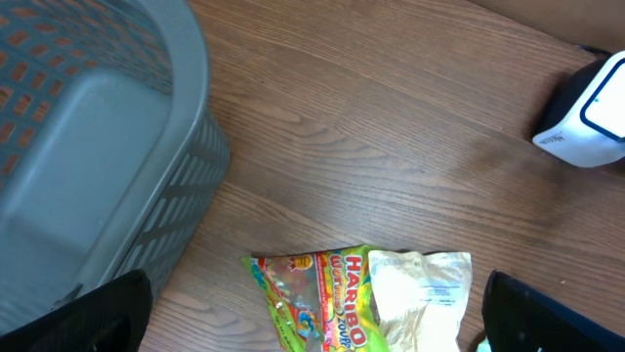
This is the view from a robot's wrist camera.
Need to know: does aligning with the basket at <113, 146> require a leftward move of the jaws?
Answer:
Yep.
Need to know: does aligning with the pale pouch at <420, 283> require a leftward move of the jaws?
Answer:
Nope.
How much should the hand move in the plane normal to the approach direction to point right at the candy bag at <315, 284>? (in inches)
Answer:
Move 0.1 in to the right and 8.6 in down.
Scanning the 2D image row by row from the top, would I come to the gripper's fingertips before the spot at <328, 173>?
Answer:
Nope.
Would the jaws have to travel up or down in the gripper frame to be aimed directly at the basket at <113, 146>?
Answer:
In the tool frame, pointing straight at the basket at <113, 146> requires the gripper to move down.
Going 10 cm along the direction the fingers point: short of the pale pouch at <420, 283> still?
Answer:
Yep.
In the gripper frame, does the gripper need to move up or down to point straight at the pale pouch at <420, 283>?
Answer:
Move the gripper down.
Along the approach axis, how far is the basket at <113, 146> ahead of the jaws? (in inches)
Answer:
About 13.0 in.
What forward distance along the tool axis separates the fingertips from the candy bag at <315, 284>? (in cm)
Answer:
About 22.3 cm along the axis.
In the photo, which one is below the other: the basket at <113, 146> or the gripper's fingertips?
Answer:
In the photo, the gripper's fingertips are below the basket at <113, 146>.
